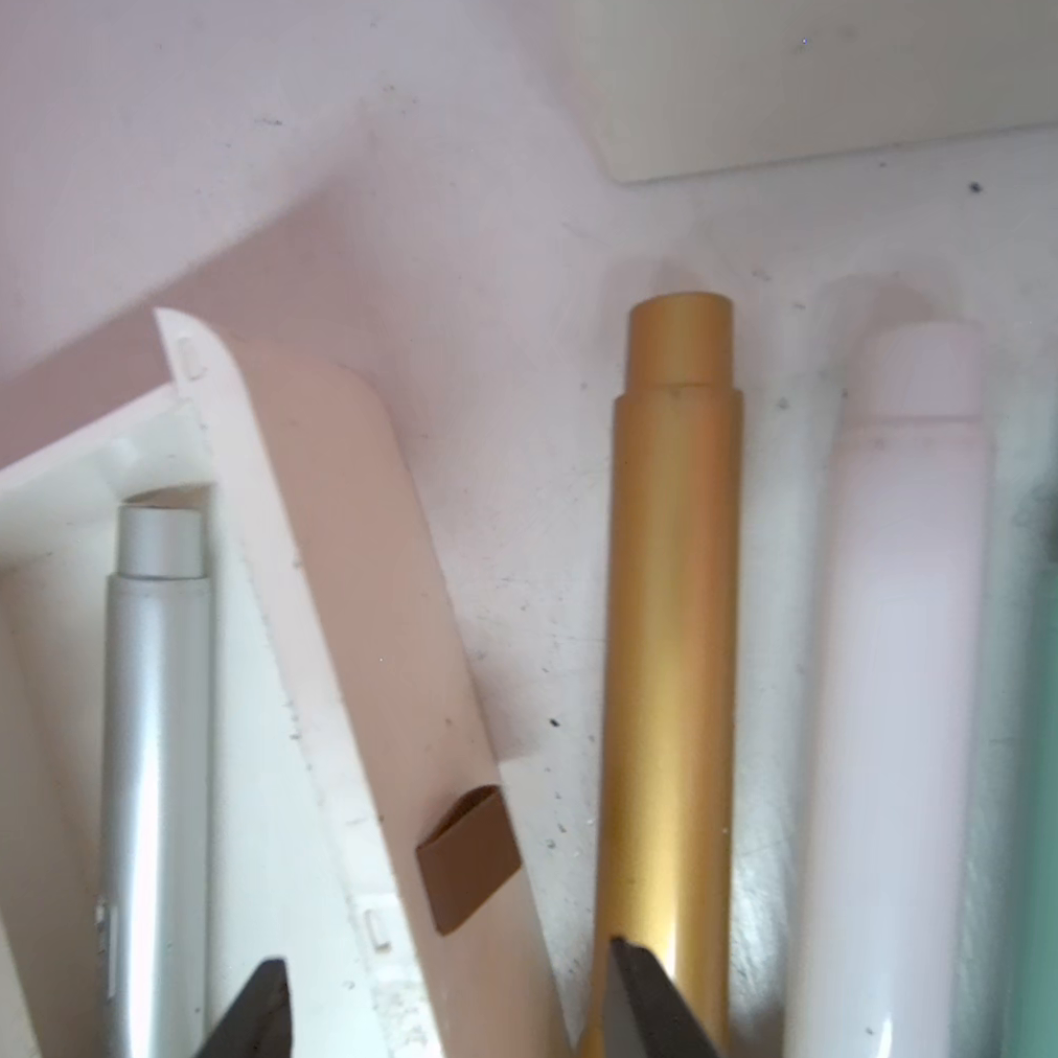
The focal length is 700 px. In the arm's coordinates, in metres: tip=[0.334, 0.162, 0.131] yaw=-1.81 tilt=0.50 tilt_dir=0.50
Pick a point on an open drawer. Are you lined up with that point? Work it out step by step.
Open drawer: pixel (344, 578)
Where the gripper would land: (595, 737)
Offset right in the image ≈ -0.049 m
Offset up in the image ≈ 0.047 m
Image right, in the arm's axes = (cos(yaw), sin(yaw)) = (cos(-1.81), sin(-1.81)) = (-0.237, -0.972)
Image up, in the arm's axes = (-sin(yaw), cos(yaw)) = (0.972, -0.237)
Move = offset right × image right + offset up × image up = -0.049 × (-0.237, -0.972) + 0.047 × (0.972, -0.237) = (0.057, 0.036) m
Goal = tip + move = (0.334, 0.162) + (0.057, 0.036) = (0.391, 0.198) m
Distance to move = √(0.057² + 0.036²) = 0.067 m
Lined up (within 0.02 m)? 0.067 ≥ 0.02, so no
